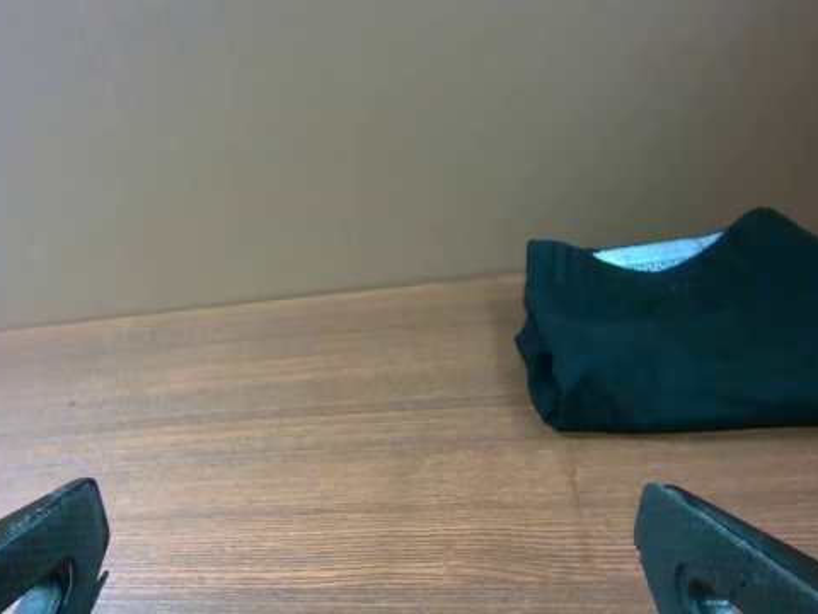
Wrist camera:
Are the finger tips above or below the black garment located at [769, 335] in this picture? The finger tips appear below the black garment located at [769, 335] in the picture.
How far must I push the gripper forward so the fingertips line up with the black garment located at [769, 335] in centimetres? Measured along the approach axis, the fingertips are short of the black garment located at [769, 335] by 28 cm.
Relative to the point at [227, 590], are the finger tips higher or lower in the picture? The finger tips are higher in the picture.
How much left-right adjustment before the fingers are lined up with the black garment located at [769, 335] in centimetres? The side offset from the fingertips to the black garment located at [769, 335] works out to 27 cm to the right.
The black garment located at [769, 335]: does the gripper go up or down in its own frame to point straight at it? In the end effector's frame, pointing straight at the black garment located at [769, 335] requires the gripper to move down.
